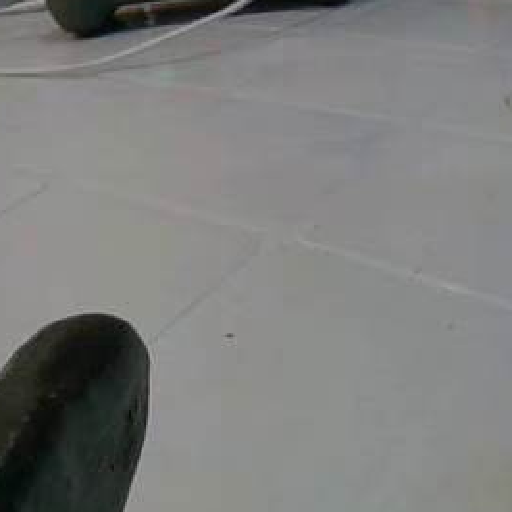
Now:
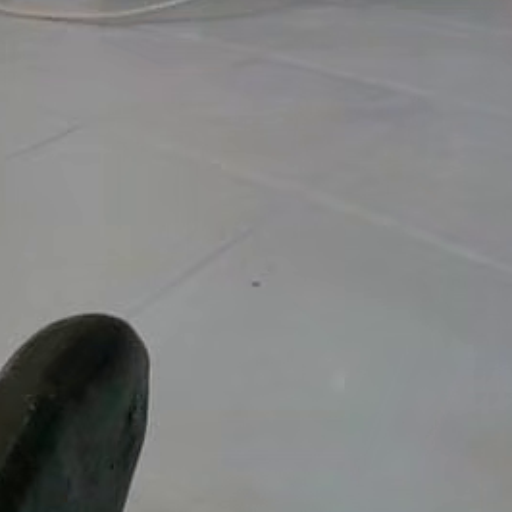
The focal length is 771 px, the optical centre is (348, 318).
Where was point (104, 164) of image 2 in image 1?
[78, 221]
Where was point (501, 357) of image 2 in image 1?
[479, 385]
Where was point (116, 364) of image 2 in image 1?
on the gripper
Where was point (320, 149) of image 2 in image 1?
[290, 186]
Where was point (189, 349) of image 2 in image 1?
[171, 405]
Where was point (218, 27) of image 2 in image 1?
[183, 69]
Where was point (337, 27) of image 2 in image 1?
[301, 59]
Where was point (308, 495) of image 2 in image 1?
out of view
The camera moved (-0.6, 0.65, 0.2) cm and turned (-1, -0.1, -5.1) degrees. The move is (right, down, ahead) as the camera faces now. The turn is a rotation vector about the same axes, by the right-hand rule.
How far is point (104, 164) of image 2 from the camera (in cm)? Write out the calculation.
Match in image 1: (78, 221)
Lens distortion: small
Corrected for the turn = (78, 221) rotated by (1, 0.1, 5.1) degrees = (89, 184)
Disparity in y = 184 - 164 = 20 px
Pixels from centre = 184 - 318 = -134 px
Depth = (focal length · move down - pixels from centre · move ahead) / disparity = (771 · 0.65 - (-134) · 0.2) / 20 = (501.15 - (-26.8)) / 20 = 527.95 / 20 = 26.4 cm
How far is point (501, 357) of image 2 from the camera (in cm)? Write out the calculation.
Match in image 1: (479, 385)
Lens distortion: small
Corrected for the turn = (479, 385) rotated by (1, 0.1, 5.1) degrees = (474, 383)
Disparity in x = 474 - 501 = -27 px
Pixels from centre = 474 - 348 = 126 px
Depth = (focal length · move right - pixels from centre · move ahead) / disparity = (771 · (-0.6) - 126 · 0.2) / (-27) = (-462.6 - 25.2) / (-27) = -487.8 / (-27) = 18.1 cm
